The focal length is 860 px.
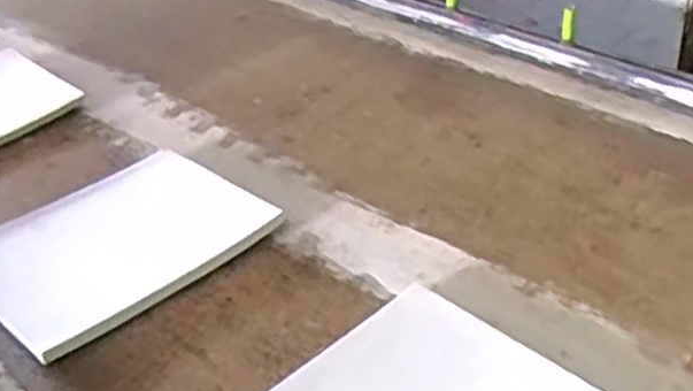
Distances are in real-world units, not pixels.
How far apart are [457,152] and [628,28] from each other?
589 millimetres

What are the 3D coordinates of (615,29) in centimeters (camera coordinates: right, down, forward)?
(44.0, -27.2, 141.3)

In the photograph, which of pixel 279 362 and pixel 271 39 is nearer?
pixel 279 362

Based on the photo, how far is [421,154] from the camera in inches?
37.77

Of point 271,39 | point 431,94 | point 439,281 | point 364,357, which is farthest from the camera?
point 271,39

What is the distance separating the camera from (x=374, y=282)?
787 mm

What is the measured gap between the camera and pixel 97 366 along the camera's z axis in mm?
711

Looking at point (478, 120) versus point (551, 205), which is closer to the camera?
point (551, 205)

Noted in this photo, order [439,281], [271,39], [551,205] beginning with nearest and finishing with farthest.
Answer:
[439,281], [551,205], [271,39]

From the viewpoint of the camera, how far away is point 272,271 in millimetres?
798

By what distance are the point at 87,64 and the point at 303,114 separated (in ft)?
1.18

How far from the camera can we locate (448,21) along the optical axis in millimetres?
1227

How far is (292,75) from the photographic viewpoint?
1.12 m

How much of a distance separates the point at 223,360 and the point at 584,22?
0.98m

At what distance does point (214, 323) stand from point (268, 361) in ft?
0.23

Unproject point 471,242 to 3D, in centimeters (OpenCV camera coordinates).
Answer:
(12.0, 4.5, 82.6)

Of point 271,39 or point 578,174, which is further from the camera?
point 271,39

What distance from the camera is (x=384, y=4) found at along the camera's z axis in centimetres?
129.2

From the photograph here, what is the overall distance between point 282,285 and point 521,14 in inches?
38.08

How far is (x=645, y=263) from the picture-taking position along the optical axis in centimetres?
79.4

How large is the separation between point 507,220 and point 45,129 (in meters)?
0.56

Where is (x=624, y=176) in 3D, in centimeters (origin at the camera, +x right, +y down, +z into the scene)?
(28.7, -2.0, 89.1)

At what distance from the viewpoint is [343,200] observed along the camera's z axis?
0.88 metres
